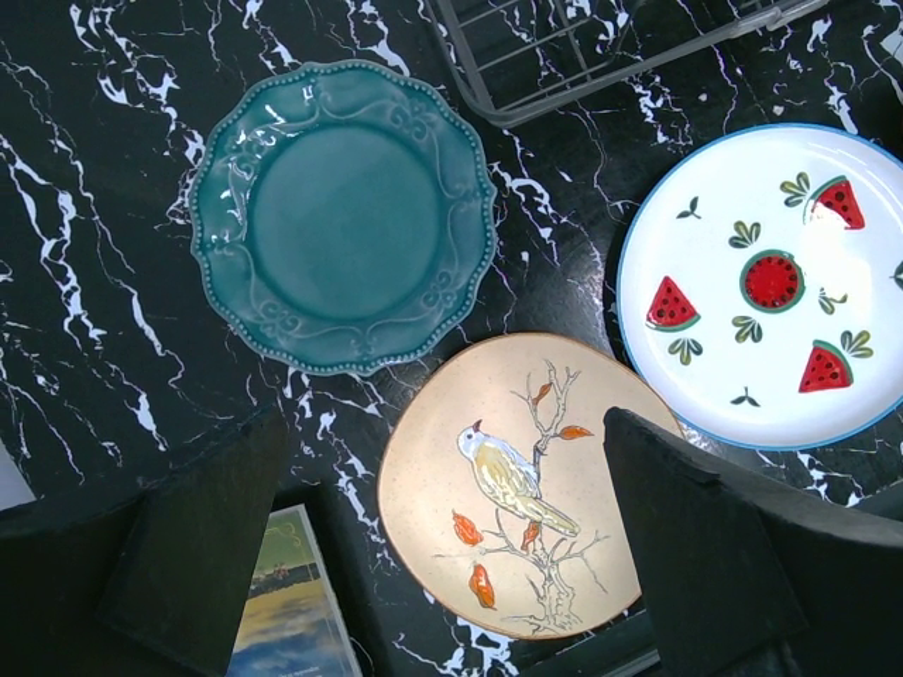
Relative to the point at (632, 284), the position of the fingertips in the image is lower.
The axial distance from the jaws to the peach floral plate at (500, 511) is 3.0 inches.
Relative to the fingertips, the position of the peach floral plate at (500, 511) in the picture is lower.
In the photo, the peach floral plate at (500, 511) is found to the right of the gripper.
